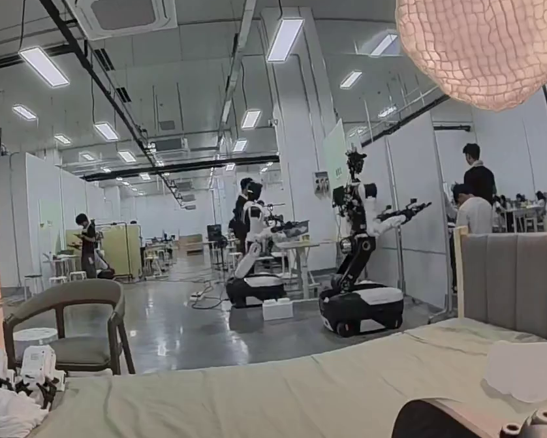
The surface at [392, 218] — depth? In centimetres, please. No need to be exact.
around 305cm
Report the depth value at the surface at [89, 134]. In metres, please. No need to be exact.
around 7.55m
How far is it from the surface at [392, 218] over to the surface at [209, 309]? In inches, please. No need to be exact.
around 105in
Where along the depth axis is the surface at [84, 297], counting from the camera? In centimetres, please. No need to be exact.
around 186cm
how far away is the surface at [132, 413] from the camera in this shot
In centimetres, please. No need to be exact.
around 89cm
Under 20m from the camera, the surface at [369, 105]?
yes
